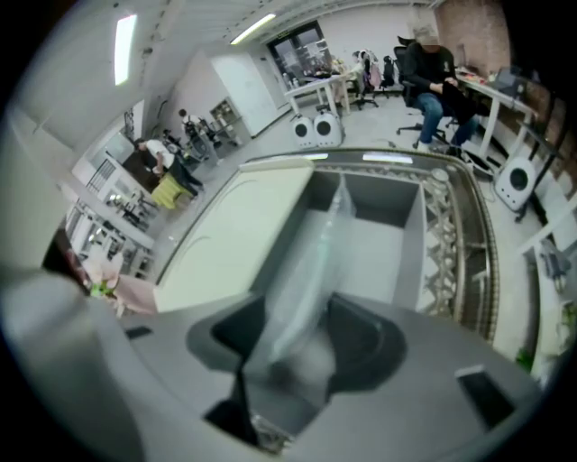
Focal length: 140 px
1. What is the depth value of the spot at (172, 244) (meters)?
Around 1.904 m.
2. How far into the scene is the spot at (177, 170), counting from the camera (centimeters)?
Around 187.2 cm.
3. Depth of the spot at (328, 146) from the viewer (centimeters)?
Around 152.1 cm.
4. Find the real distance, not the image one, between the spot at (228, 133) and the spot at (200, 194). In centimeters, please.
Around 193.6 cm.
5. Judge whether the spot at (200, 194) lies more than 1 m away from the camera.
Yes.
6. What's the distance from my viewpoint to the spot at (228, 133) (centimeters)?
Around 305.9 cm.
